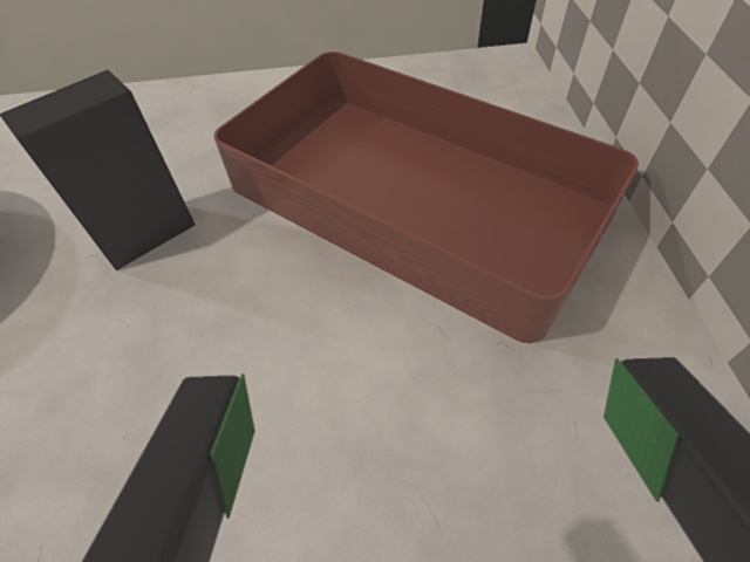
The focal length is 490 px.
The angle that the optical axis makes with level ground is 53 deg.
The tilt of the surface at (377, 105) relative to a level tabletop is 90 deg.
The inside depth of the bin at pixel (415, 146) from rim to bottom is 1.9 in.
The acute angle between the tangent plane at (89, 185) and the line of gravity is 0 deg.
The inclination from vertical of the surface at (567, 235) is 90 deg.
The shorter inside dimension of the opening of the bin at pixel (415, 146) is 6.0 in.
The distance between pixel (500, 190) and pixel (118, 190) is 11.4 in.
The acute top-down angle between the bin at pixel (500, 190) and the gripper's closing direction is 37 deg.
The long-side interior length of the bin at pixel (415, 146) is 11.2 in.
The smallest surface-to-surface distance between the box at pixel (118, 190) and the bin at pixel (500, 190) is 1.7 in.
